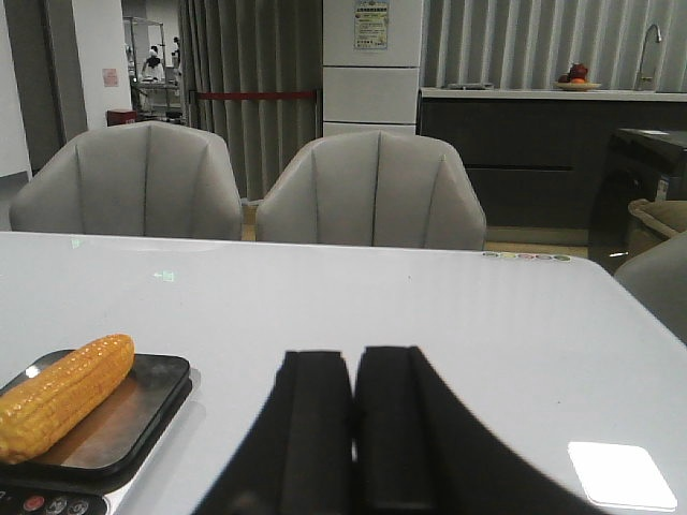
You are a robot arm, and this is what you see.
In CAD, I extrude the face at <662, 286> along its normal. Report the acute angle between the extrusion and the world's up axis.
77°
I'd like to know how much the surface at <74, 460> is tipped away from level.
5°
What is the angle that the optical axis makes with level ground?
19°
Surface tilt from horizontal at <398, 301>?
0°
